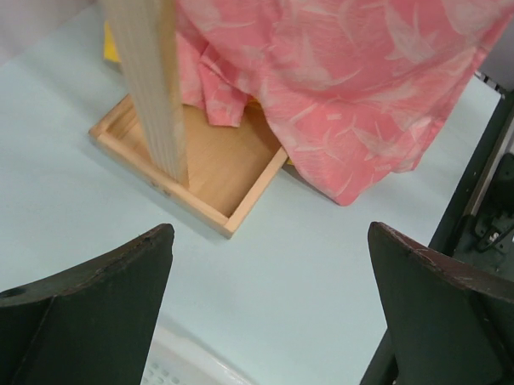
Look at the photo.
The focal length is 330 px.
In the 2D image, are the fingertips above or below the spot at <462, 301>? above
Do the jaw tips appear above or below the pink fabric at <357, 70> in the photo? below
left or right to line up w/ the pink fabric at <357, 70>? right
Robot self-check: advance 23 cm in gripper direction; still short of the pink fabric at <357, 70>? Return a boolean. true
